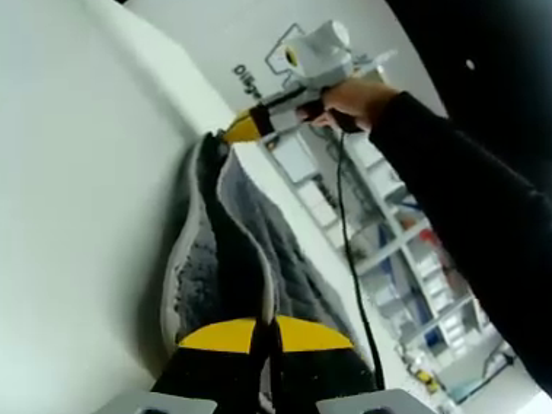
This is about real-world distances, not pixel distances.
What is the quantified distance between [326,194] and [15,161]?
10.452 feet

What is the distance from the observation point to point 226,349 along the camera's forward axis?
0.088 meters

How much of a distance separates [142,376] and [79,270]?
0.134 feet

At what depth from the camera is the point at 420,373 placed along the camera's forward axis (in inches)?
40.63

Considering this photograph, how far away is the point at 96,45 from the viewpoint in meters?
0.210

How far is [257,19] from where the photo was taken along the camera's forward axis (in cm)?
239.7

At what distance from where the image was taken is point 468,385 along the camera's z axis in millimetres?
1703

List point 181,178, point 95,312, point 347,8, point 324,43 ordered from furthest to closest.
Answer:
point 347,8, point 324,43, point 181,178, point 95,312

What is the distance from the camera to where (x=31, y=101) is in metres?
0.100

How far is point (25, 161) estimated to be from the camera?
8.4cm

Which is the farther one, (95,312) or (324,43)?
(324,43)

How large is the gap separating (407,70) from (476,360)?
17.712 ft

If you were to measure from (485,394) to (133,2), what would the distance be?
24.981 ft

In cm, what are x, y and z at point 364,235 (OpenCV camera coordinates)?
(100.9, 33.1, 341.3)

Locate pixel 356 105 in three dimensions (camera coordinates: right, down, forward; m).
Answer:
(0.102, -0.125, 0.364)

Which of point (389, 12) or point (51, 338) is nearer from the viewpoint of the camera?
point (51, 338)

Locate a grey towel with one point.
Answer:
(210,255)

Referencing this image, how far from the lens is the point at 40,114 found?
0.103 meters

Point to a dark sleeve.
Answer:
[490,255]
